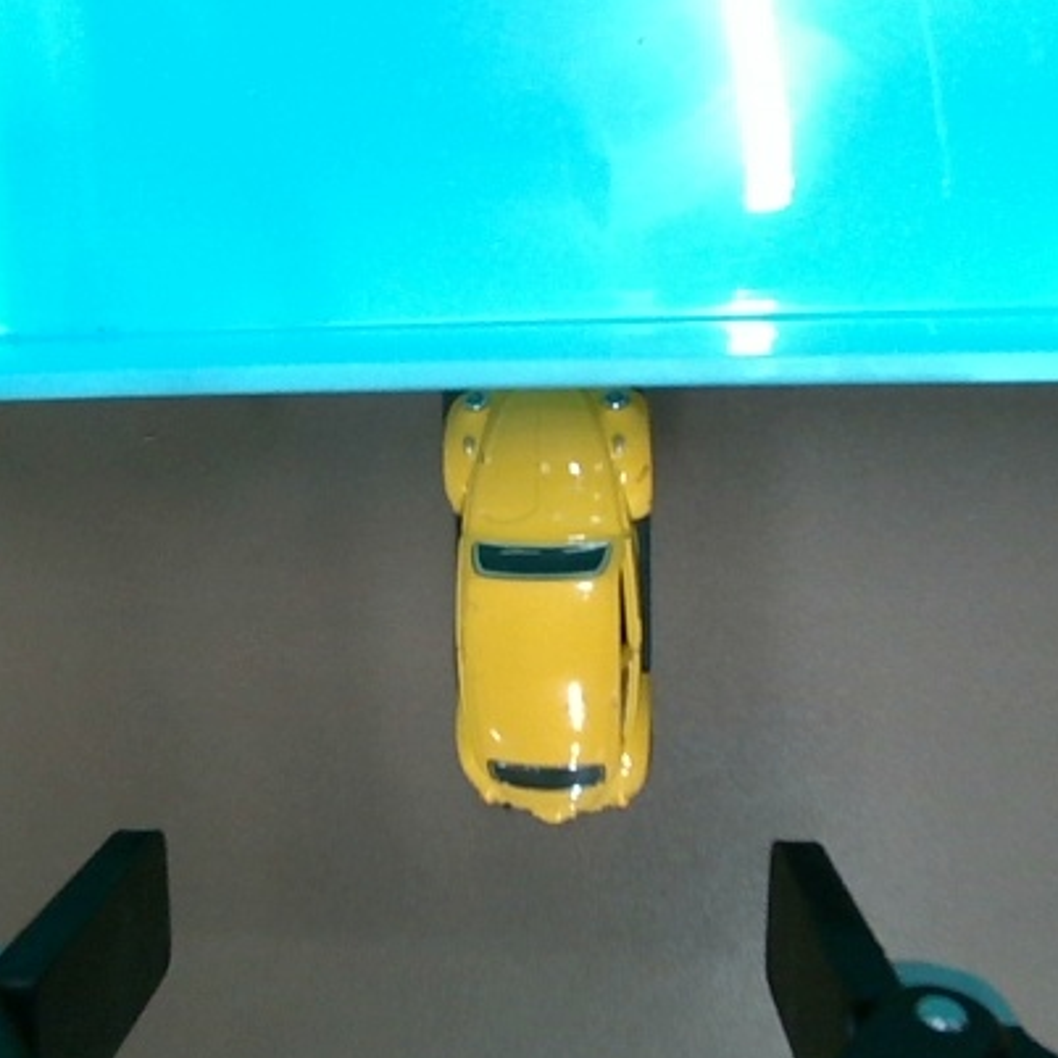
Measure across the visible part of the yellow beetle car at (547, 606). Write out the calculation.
Actual span ≈ 4.3 cm
Opposite edges: (456, 606), (646, 606)
Span in the image = 646 - 456 = 190 px
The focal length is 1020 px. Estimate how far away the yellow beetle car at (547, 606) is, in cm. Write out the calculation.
Distance from the camera = focal length · actual span / span in the image = 1020 · 4.3 / 190 = 23.1 cm
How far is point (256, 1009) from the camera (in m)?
0.285
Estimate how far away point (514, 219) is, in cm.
23.9
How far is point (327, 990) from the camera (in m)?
0.282
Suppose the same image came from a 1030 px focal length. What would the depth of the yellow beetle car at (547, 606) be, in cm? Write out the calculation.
Distance from the camera = focal length · actual span / span in the image = 1030 · 4.3 / 190 = 23.3 cm
